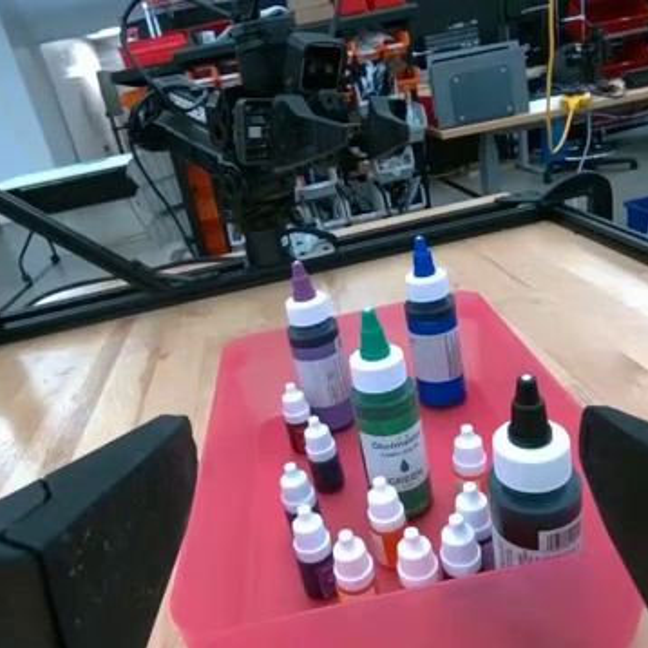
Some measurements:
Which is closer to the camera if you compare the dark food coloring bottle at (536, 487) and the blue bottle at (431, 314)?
The dark food coloring bottle is the nearer one.
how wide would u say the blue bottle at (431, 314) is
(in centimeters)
That'd be about 3.4 cm.
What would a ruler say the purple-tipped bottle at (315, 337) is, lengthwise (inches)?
4.7 in.
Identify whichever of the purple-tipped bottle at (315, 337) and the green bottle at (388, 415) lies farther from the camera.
The more distant is the purple-tipped bottle.
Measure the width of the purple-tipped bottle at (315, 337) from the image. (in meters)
Best guess: 0.032 m.
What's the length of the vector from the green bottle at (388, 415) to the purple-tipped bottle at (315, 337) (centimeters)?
My estimate is 10.5 cm.
